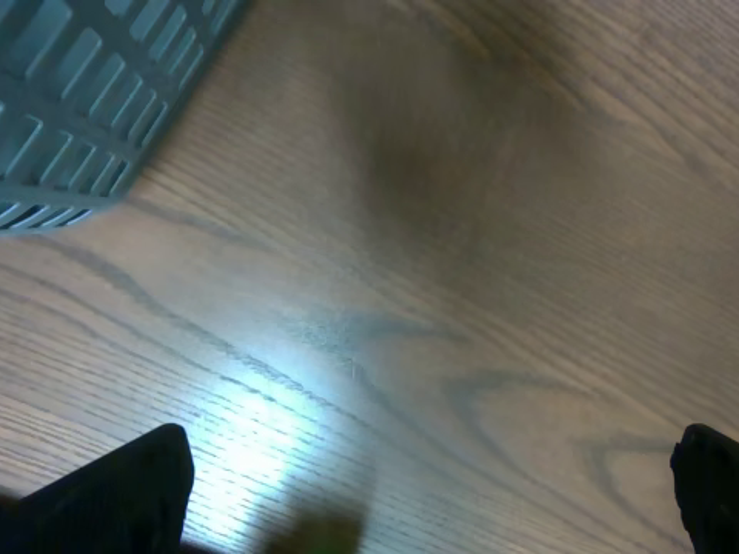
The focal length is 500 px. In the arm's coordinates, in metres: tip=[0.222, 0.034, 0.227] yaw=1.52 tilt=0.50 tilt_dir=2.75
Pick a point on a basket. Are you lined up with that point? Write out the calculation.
Basket: pixel (46, 106)
Where the gripper would land: (363, 332)
Offset right in the picture ≈ -0.118 m
Offset up in the picture ≈ 0.094 m
Picture right, in the arm's axes = (cos(yaw), sin(yaw)) = (cos(1.52), sin(1.52)) = (0.051, 0.999)
Picture up, in the arm's axes = (-sin(yaw), cos(yaw)) = (-0.999, 0.051)
Move = offset right × picture right + offset up × picture up = -0.118 × (0.051, 0.999) + 0.094 × (-0.999, 0.051) = (-0.100, -0.113) m
New position = tip + move = (0.222, 0.034) + (-0.100, -0.113) = (0.122, -0.079) m
Distance to move = √((-0.100)² + (-0.113)²) = 0.151 m
Lined up (within 0.02 m)? 0.151 ≥ 0.02, so no
